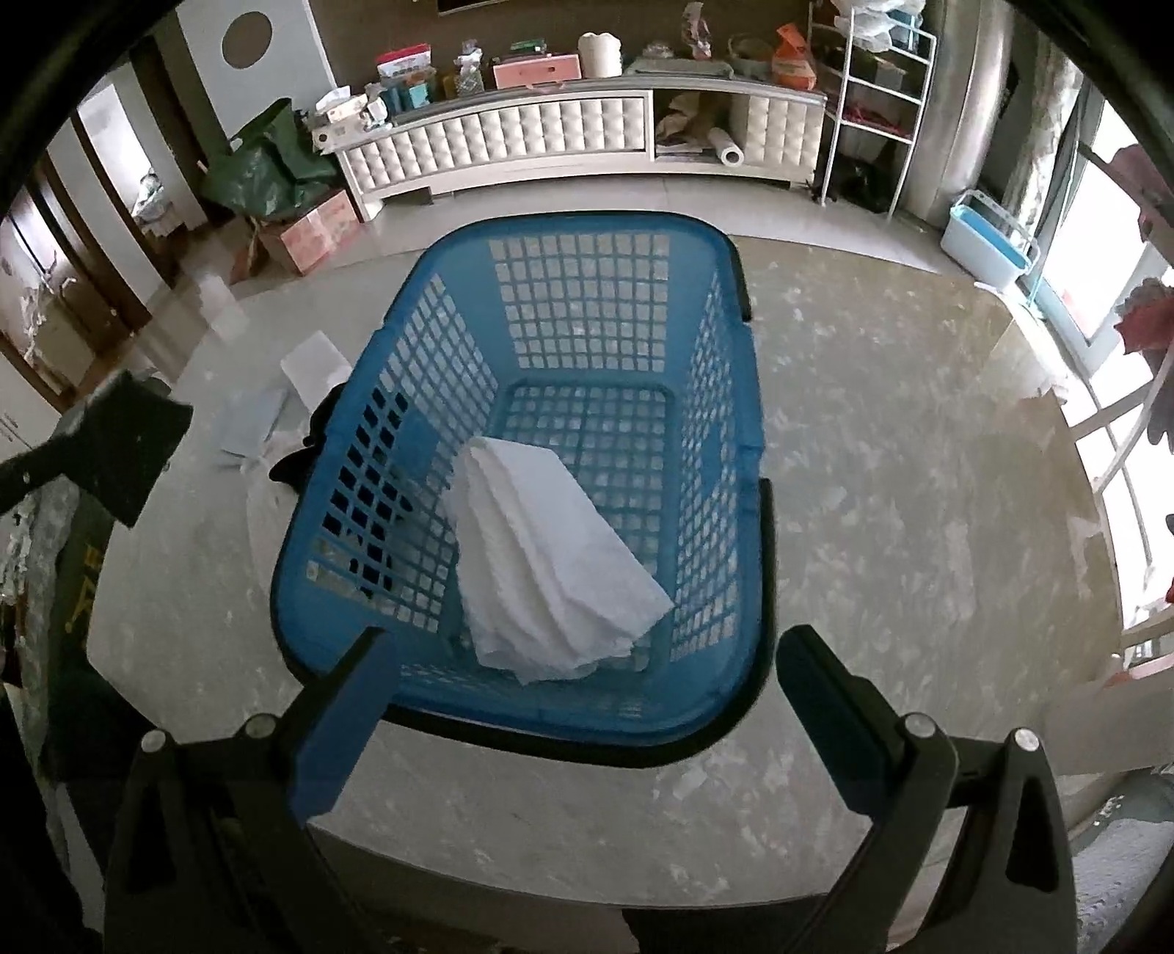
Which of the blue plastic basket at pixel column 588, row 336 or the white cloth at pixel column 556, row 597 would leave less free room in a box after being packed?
the blue plastic basket
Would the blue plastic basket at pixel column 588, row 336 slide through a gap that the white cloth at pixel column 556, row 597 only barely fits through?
no
